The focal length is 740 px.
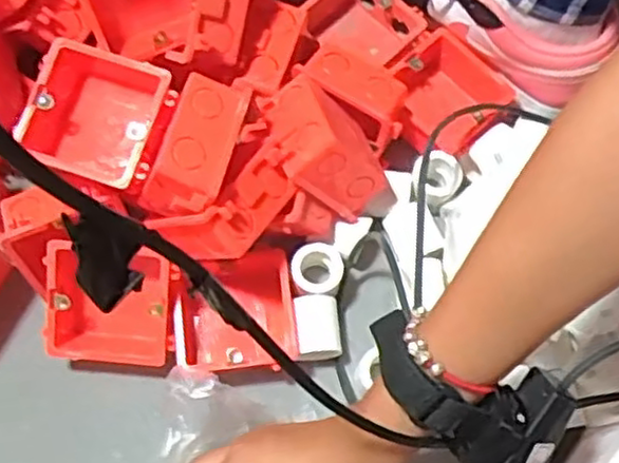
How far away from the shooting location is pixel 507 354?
0.349 metres

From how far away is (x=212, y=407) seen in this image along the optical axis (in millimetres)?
463

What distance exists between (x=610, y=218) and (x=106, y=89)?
347 mm

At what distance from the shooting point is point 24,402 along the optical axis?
52.2cm

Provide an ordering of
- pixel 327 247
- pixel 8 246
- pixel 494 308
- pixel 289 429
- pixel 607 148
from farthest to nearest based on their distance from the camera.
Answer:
pixel 327 247
pixel 8 246
pixel 289 429
pixel 494 308
pixel 607 148

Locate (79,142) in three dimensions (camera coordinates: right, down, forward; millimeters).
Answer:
(-155, -60, 507)

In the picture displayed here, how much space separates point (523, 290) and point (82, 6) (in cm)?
34.8

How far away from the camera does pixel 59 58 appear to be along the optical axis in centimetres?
48.3

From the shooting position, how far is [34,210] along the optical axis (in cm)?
48.8

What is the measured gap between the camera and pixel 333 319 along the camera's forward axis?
512 millimetres

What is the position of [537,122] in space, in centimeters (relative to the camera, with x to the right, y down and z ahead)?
(17.5, -8.3, 57.5)

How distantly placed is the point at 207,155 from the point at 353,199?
0.382 ft

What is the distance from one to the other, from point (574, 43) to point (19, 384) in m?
0.462

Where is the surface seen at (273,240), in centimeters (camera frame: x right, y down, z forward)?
(-2.6, 0.7, 52.3)

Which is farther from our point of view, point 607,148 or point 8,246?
point 8,246

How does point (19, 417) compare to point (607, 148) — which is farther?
point (19, 417)

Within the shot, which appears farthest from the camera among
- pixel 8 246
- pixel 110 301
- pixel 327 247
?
pixel 327 247

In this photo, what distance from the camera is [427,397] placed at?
36.0 centimetres

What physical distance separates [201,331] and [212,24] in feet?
0.704

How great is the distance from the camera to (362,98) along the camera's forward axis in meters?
0.526

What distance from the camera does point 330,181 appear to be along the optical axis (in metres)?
0.498

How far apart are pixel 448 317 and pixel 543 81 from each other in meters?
0.272

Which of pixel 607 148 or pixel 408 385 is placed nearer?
pixel 607 148
